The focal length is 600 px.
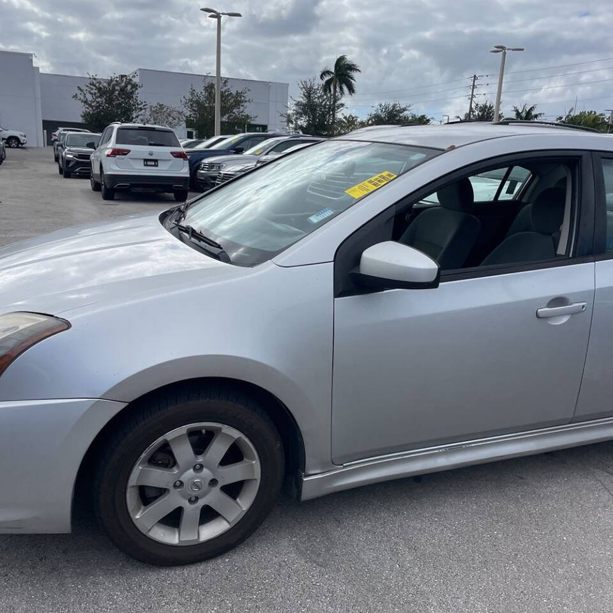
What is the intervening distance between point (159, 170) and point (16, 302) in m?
11.2

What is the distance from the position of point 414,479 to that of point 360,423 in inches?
30.8

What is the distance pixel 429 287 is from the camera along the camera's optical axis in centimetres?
218

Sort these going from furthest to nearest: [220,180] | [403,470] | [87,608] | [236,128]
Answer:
[236,128]
[220,180]
[403,470]
[87,608]

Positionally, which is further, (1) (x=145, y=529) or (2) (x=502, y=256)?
(2) (x=502, y=256)

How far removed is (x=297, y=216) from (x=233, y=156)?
1205cm

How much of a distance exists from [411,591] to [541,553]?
0.62m

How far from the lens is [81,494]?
7.77 ft

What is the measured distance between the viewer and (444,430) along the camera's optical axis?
8.25 feet

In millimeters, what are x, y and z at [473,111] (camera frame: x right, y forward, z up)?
(15335, 55000, 17916)

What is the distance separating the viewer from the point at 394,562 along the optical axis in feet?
7.77

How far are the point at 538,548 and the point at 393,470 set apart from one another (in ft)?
2.25

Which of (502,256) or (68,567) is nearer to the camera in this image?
(68,567)

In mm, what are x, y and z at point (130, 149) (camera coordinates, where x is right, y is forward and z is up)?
(-3690, 12562, 3302)

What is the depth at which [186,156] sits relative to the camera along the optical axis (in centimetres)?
1305

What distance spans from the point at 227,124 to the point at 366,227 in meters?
39.5

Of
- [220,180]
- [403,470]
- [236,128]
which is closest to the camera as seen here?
[403,470]

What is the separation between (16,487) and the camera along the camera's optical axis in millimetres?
1938

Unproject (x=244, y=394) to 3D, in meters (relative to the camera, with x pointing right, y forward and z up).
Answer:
(-0.22, 2.17, -0.32)

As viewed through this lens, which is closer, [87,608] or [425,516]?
[87,608]

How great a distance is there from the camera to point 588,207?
268 centimetres

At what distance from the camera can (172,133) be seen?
1337 cm

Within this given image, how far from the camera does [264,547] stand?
242 cm
